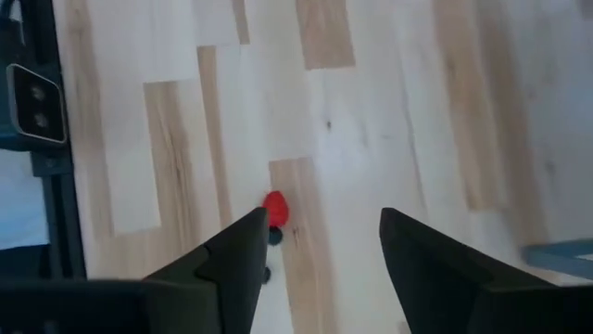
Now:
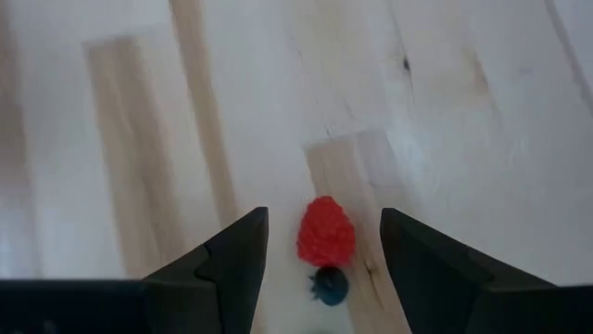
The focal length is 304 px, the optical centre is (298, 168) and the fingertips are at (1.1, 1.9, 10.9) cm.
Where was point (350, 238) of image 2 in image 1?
[286, 214]
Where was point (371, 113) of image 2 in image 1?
[306, 147]
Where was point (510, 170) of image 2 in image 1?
[372, 186]
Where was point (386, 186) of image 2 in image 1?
[308, 188]
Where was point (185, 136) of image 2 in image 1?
[201, 145]
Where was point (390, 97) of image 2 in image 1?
[317, 140]
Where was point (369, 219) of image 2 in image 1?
[298, 205]
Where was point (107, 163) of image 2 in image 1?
[153, 156]
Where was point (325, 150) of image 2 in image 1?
[279, 164]
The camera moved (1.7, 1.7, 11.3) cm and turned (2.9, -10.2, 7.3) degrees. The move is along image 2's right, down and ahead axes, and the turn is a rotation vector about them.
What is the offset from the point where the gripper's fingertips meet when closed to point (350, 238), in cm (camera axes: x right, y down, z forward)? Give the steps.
Same point in image 1: (286, 214)
Lens distortion: small, but there's too little parallax to triangulate reliably
Estimated depth ≈ 11.8 cm
Right of the camera = (x − centre x) × depth / focal length = (350 − 298) × 11.8 / 304 = 2.0 cm
Down from the camera = (y − centre y) × depth / focal length = (238 − 168) × 11.8 / 304 = 2.7 cm
From the fingertips = (right, down, depth) − fingertips = (2.0, 2.7, 11.8) − (1.1, 1.9, 10.9) = (0.9, 0.8, 0.9) cm
If I closed now, would that point be between the fingertips? maybe
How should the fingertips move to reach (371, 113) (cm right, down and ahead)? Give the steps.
Same point in image 1: (306, 147)
Lens distortion: small
With the camera's turn undone = (306, 147) rotated by (-2.9, 10.2, -7.3) degrees = (359, 158)
Shift in y = 158 − 113 = 45 px
Pixels from centre = 158 − 168 = -10 px
Depth = (focal length × move down − pixels from centre × move ahead) / shift = (304 × 1.7 − (-10) × 11.3) / 45 = (516.8 − (-113)) / 45 = 629.8 / 45 = 14.0 cm
Right of the camera = (x − centre x) × depth / focal length = (371 − 298) × 14.0 / 304 = 3.4 cm
Down from the camera = (y − centre y) × depth / focal length = (113 − 168) × 14.0 / 304 = -2.5 cm
From the fingertips = (right, down, depth) − fingertips = (3.4, -2.5, 14.0) − (1.1, 1.9, 10.9) = (2.3, -4.4, 3.1) cm
If I closed now, would that point be between the fingertips? no
